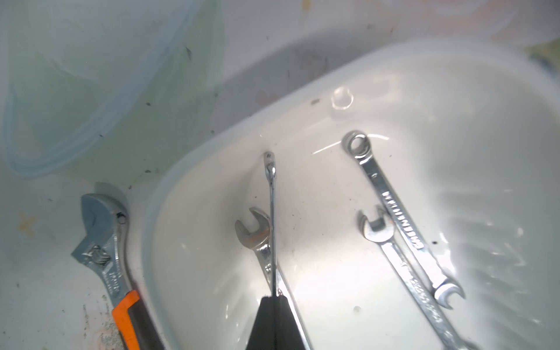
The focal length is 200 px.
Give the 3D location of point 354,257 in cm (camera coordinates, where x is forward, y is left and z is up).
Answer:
(13.3, -5.5, -4.5)

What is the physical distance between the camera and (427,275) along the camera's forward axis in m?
0.127

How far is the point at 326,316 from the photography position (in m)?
0.140

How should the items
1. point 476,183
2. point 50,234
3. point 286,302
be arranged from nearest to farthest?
point 286,302, point 476,183, point 50,234

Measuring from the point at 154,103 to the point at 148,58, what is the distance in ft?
0.098

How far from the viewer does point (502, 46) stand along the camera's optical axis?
108 mm

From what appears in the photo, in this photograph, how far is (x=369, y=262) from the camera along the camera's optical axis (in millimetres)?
132

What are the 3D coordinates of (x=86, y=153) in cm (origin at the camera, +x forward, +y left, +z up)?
(16.2, 15.5, 2.6)

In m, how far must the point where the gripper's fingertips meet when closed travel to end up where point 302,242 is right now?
0.048

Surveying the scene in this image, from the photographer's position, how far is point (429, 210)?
0.123 metres

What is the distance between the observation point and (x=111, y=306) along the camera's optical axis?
0.177 meters

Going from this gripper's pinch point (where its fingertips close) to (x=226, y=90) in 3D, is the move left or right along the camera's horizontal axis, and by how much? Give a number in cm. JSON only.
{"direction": "left", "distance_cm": 3.4}

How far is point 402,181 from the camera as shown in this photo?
0.406 feet

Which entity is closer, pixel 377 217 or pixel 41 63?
pixel 377 217

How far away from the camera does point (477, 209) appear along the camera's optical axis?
4.66 inches

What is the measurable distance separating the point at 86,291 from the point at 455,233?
298mm

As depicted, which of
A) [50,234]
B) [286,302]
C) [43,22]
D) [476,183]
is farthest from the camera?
[50,234]

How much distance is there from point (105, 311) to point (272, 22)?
261 millimetres

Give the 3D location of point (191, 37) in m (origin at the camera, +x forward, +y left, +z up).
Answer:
(0.137, 0.058, 0.097)

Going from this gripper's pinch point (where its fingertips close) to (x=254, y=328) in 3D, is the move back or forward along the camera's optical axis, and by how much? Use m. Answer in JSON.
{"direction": "back", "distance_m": 0.025}

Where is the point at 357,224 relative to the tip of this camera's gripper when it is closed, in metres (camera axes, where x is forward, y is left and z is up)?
(0.035, -0.055, 0.027)

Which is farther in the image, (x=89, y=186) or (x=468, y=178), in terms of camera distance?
(x=89, y=186)

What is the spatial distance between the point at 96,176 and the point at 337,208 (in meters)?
0.194

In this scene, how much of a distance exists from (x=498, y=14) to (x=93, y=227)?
0.294 m

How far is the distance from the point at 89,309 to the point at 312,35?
283 mm

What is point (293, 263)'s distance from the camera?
0.140 m

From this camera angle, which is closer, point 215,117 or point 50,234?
point 215,117
